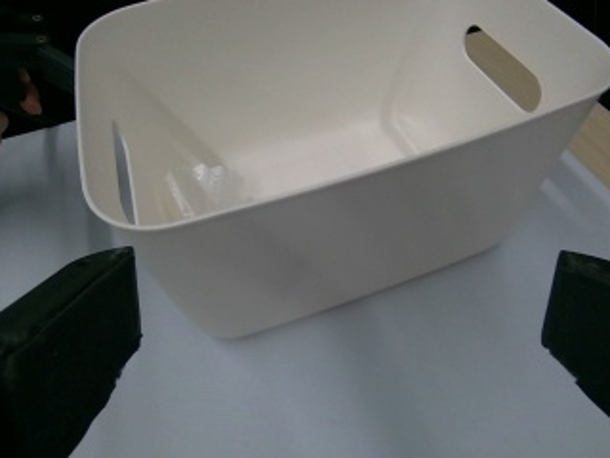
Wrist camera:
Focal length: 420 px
Prompt: What's the z-distance of pixel x=92, y=71 from the camera? Roughly is fine. Answer in a sentence.
Response: Pixel x=92, y=71 lies at roughly 10 inches from the camera.

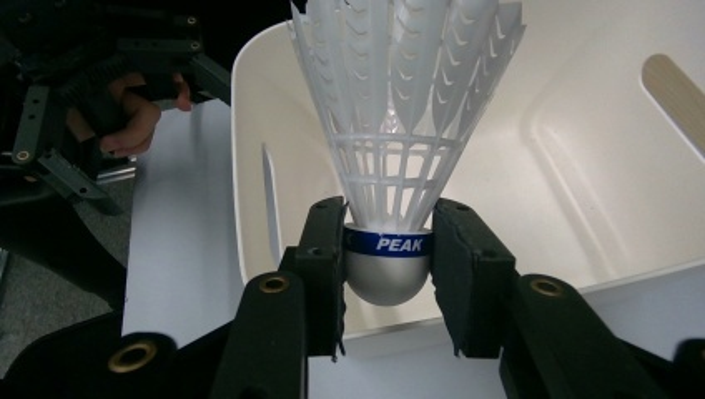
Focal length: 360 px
Prompt: What's the z-distance of pixel x=118, y=162 from the camera? Roughly is fine. Answer in a sentence.
Response: Pixel x=118, y=162 lies at roughly 47 inches from the camera.

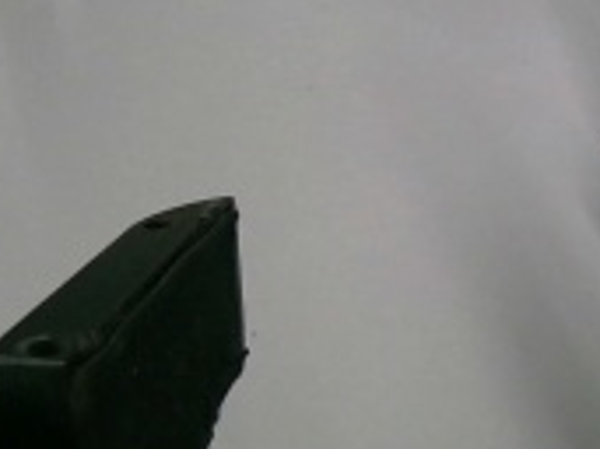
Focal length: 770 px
Prompt: What's the z-distance of pixel x=496, y=82 from the camera? Roughly is fine. Answer in a sentence.
Response: Pixel x=496, y=82 lies at roughly 8 inches from the camera.

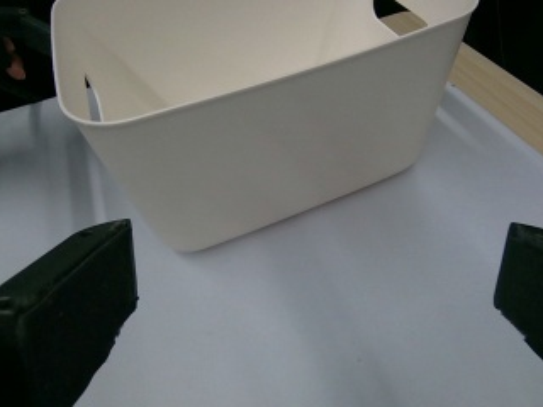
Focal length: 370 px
Prompt: What's the z-distance of pixel x=95, y=200 from the camera? Roughly is fine. Answer in a sentence.
Response: Pixel x=95, y=200 lies at roughly 14 inches from the camera.

